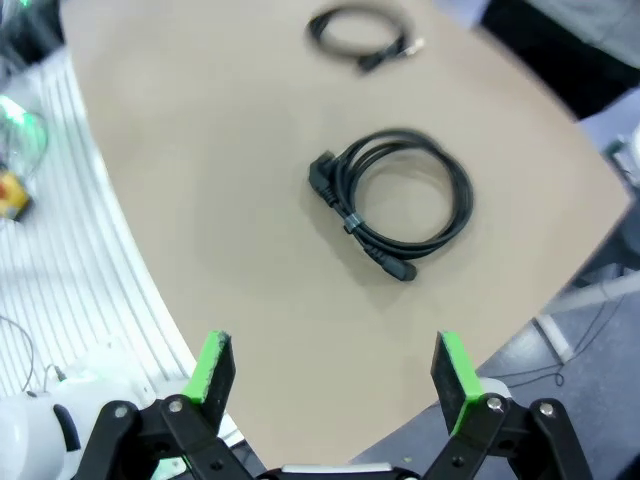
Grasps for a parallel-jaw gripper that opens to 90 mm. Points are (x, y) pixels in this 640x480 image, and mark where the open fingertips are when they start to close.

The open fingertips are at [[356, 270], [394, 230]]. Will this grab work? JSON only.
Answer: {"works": true}

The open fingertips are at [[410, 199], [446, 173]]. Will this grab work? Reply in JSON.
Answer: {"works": false, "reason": "too_narrow"}

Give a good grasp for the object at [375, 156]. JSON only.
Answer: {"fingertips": [[306, 162], [370, 184]]}

